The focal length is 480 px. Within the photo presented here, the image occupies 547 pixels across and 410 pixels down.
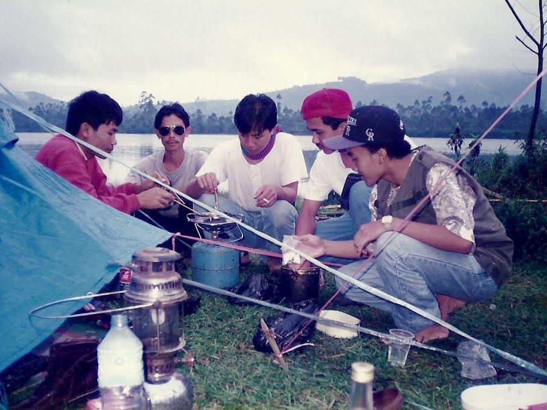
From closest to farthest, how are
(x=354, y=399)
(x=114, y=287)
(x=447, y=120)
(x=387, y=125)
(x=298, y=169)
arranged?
(x=354, y=399) → (x=387, y=125) → (x=114, y=287) → (x=298, y=169) → (x=447, y=120)

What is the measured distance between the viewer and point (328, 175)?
13.0 ft

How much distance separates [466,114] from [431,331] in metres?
7.26

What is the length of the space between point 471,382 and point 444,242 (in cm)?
69

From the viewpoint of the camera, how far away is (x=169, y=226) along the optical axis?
4.20 meters

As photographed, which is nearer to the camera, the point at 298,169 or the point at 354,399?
the point at 354,399

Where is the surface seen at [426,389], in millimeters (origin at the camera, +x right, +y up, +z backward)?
(720, -869, -2235)

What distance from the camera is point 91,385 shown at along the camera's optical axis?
2.01 m

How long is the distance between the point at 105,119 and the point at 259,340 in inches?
74.4

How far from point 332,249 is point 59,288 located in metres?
1.51

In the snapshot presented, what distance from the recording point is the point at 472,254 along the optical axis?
257 cm

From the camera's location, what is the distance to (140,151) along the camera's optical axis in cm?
631

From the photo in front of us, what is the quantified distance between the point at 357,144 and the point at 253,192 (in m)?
1.77

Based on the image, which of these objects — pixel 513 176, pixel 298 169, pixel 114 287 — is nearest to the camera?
pixel 114 287

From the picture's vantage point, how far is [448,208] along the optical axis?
2423 mm

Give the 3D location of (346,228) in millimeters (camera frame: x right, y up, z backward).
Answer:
(612, -200, -3976)

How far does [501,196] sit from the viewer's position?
4.90 metres

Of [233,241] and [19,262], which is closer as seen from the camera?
[19,262]

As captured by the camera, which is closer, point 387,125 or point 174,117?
point 387,125

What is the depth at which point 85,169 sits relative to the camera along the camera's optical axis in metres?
2.90

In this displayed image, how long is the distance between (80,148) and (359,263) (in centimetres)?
196

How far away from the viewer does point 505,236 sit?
261 centimetres

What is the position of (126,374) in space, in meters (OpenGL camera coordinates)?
(-0.53, -0.61, -1.71)
